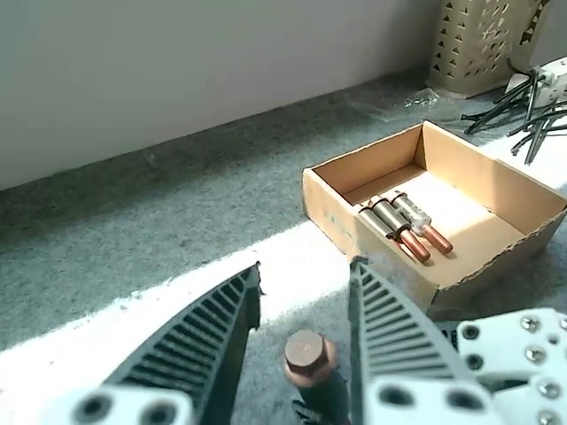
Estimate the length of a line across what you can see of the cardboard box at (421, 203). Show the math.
True size ≈ 16.1 cm
Edge pixels: (349, 153), (513, 266)
Size in the image = √((513 − 349)² + (266 − 153)²) = 199 px
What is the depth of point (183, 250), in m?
0.35
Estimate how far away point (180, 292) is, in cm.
31.2
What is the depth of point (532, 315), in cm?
11.6
